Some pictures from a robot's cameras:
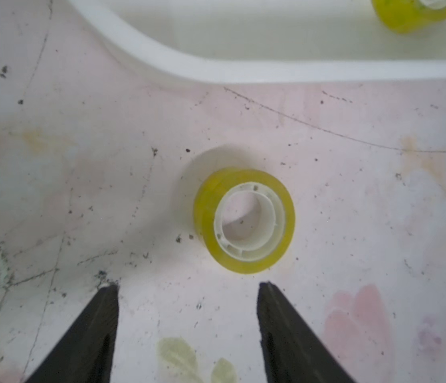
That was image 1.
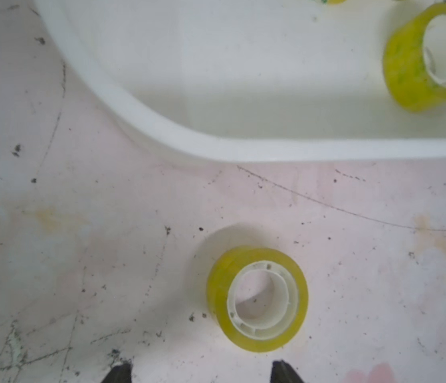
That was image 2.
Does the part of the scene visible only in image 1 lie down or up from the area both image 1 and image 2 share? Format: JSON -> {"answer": "down"}
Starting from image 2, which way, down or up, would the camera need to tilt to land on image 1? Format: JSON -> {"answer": "down"}
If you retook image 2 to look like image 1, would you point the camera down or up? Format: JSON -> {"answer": "down"}
